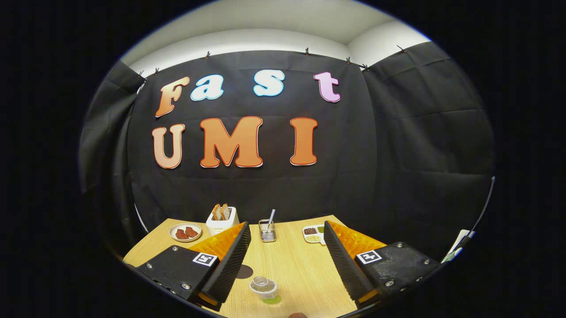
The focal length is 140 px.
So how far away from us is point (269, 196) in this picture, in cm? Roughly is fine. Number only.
76
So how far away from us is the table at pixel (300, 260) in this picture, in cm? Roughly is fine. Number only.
43
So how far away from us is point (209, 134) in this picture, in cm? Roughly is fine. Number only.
70
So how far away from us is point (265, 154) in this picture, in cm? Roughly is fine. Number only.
75
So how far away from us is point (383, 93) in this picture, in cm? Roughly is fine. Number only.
72
